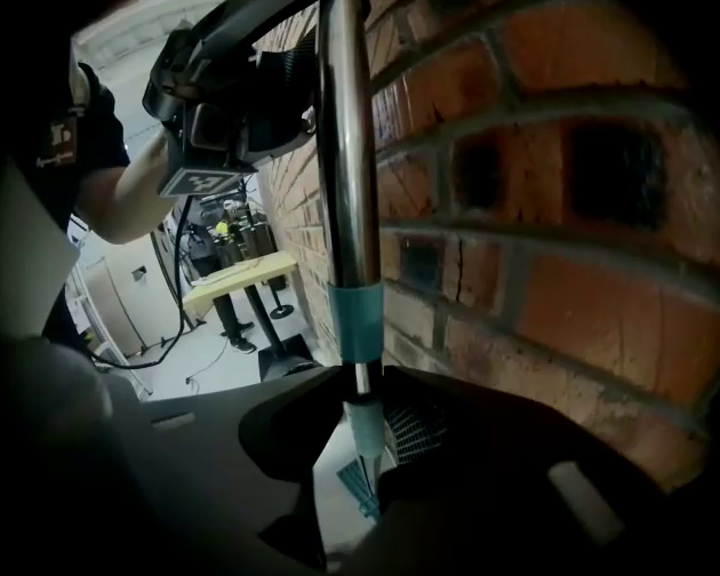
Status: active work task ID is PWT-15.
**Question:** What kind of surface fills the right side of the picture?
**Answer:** A brick wall

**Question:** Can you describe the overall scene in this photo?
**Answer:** A dark gripper holds a shiny metal pole with teal parts beside a brick wall. On the left, a person's arm is near some black equipment, and a table and another person can be seen in the room behind.

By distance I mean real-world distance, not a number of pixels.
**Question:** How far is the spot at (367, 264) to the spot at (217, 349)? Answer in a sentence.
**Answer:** As the crow flies, the spot at (367, 264) to the spot at (217, 349) is 2.440 metres.

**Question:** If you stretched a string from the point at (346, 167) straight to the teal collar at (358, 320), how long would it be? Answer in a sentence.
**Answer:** A straight line from the point at (346, 167) to the teal collar at (358, 320) would be 0.071 metres long.

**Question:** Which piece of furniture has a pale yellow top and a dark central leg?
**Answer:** It is a table.

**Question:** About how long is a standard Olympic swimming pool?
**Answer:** 50 metres

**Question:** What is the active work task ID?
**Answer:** The active work task ID is PWT-15.

